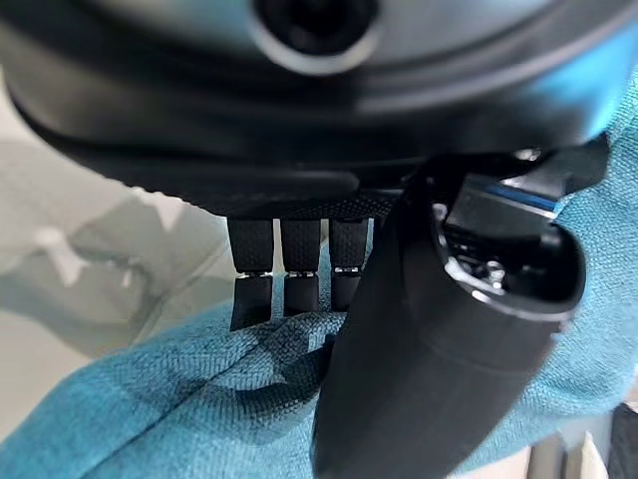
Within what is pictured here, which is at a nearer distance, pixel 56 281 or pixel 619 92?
pixel 619 92

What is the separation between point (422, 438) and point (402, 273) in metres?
0.044

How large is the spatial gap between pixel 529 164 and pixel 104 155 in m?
0.086

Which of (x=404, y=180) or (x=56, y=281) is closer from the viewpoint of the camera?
(x=404, y=180)

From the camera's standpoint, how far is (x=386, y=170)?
0.065 m

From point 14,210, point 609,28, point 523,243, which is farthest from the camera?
point 14,210

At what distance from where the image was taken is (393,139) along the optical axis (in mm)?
56

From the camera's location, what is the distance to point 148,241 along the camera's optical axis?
0.257m

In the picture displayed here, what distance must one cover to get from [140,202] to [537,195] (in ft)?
0.880

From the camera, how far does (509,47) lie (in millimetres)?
46

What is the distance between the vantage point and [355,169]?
6.4cm

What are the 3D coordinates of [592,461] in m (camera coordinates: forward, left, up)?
(0.395, -0.345, -0.279)

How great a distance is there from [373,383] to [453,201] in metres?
0.048

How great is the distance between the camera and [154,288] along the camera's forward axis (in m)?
0.271

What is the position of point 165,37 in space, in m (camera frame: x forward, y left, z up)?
(0.045, 0.025, 0.032)

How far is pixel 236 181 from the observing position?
6.5 centimetres

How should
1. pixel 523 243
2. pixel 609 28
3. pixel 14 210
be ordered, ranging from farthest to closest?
1. pixel 14 210
2. pixel 523 243
3. pixel 609 28

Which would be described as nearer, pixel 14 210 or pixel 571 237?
pixel 571 237

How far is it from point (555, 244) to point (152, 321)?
0.310 meters

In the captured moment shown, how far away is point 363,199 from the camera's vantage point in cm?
8.1

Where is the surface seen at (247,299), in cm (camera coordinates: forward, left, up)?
(13.5, 3.8, -2.2)

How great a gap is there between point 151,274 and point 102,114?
9.78 inches

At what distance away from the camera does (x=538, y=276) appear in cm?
6.1
